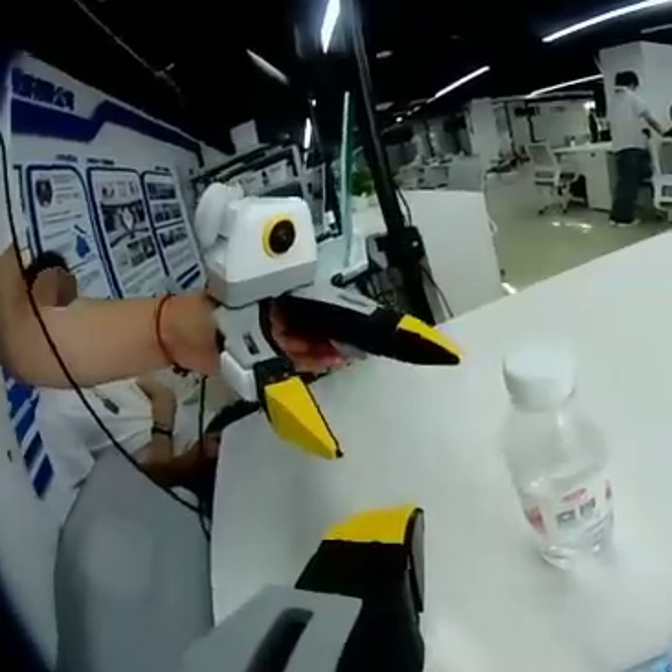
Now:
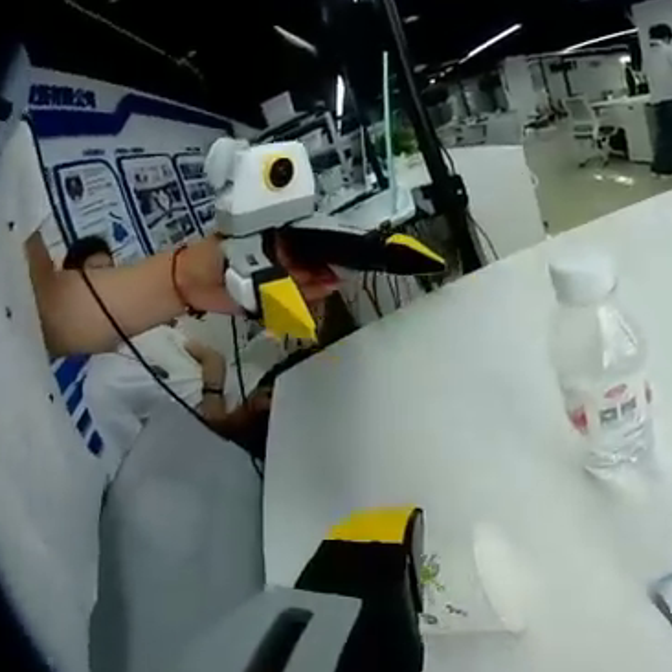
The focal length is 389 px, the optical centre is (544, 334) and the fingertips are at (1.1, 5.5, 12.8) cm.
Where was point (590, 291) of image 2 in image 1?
[547, 396]
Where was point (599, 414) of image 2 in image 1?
[556, 516]
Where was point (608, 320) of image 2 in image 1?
[567, 426]
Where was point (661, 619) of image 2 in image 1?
out of view
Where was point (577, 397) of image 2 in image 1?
[533, 500]
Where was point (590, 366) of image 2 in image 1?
[547, 470]
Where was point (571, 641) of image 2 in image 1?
out of view
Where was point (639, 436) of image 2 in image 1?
[599, 530]
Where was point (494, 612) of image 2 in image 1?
out of view
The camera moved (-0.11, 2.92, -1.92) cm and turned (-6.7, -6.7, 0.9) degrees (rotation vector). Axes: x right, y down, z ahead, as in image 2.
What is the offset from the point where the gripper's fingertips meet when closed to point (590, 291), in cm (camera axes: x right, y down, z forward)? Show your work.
Same point in image 1: (547, 396)
Lens distortion: small
Without the rotation = (547, 396) rotated by (6.7, 6.7, -0.9) degrees = (593, 350)
Shift in y = 350 − 291 = 59 px
Pixels from centre = 350 − 334 = 16 px
Depth = (focal length × move down − pixels from centre × move ahead) / shift = (389 × 2.92 − 16 × (-1.92)) / 59 = (1135.88 − (-30.72)) / 59 = 1166.6 / 59 = 19.8 cm
Right of the camera = (x − centre x) × depth / focal length = (590 − 544) × 19.8 / 389 = 2.3 cm
Down from the camera = (y − centre y) × depth / focal length = (291 − 334) × 19.8 / 389 = -2.2 cm
Offset = (right, down, depth) − fingertips = (2.3, -2.2, 19.8) − (1.1, 5.5, 12.8) = (1.2, -7.7, 7.0) cm
Would the fingertips close on that exact spot? no
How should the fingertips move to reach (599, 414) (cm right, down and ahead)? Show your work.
Same point in image 1: (556, 516)
Lens distortion: too large to triangulate
Depth by eye ≈ 22.0 cm
Right of the camera = (x − centre x) × depth / focal length = (599 − 544) × 22.0 / 389 = 3.1 cm
Down from the camera = (y − centre y) × depth / focal length = (414 − 334) × 22.0 / 389 = 4.5 cm
Offset = (right, down, depth) − fingertips = (3.1, 4.5, 22.0) − (1.1, 5.5, 12.8) = (2.0, -1.0, 9.2) cm
Would the fingertips close on that exact spot? no
